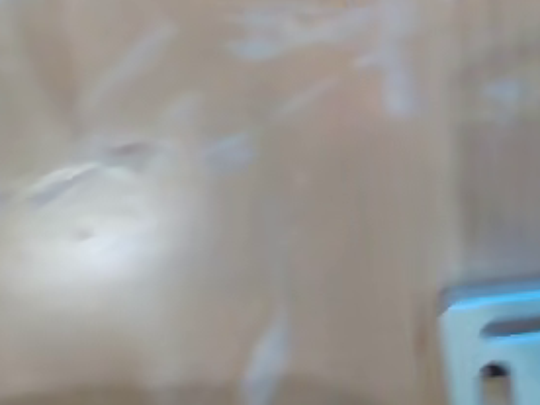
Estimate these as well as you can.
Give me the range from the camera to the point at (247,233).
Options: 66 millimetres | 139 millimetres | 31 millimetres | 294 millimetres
294 millimetres
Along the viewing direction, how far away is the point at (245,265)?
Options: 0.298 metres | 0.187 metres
0.298 metres
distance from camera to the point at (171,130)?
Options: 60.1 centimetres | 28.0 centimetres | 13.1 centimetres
28.0 centimetres
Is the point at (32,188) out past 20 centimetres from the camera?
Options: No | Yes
Yes
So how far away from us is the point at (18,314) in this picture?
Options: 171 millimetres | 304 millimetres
304 millimetres
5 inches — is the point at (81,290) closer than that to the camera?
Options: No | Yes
No
